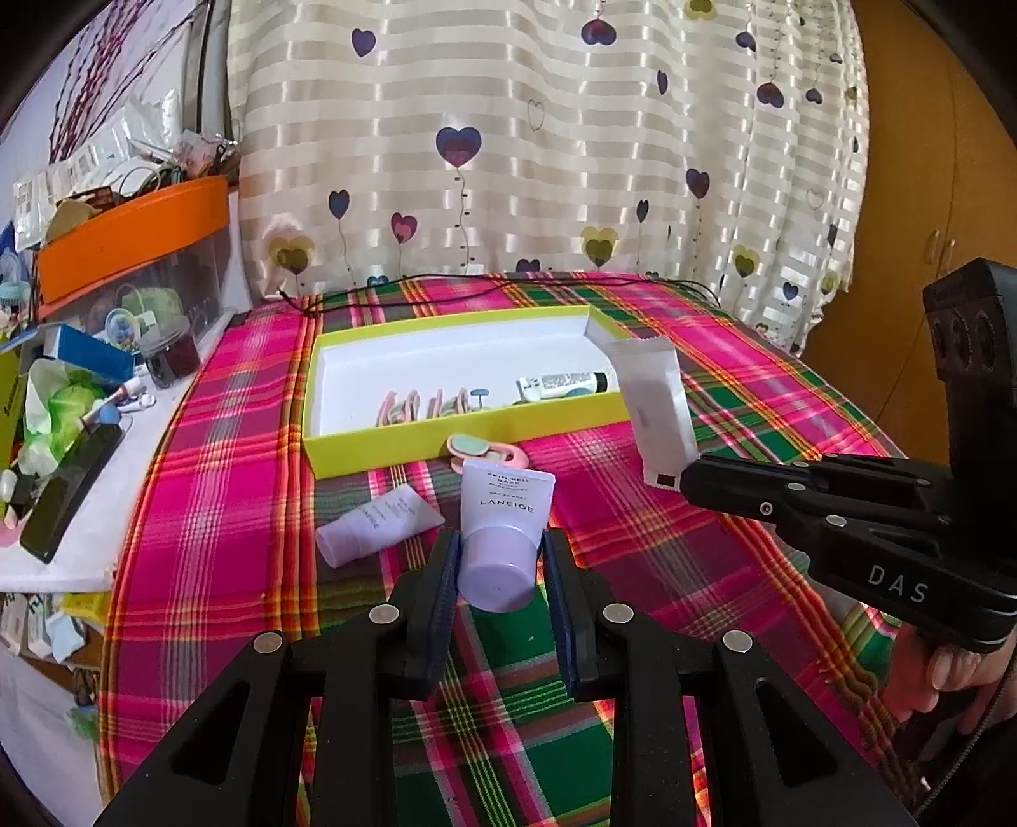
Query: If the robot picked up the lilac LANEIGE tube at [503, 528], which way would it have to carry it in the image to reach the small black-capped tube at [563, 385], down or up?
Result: up
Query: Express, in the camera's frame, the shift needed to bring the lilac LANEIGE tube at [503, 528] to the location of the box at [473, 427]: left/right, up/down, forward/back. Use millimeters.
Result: 20 mm left; 33 mm up; 138 mm forward
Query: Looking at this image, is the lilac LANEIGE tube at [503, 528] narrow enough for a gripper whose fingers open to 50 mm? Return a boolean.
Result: true
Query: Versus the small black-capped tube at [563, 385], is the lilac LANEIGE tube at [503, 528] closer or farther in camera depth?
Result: closer
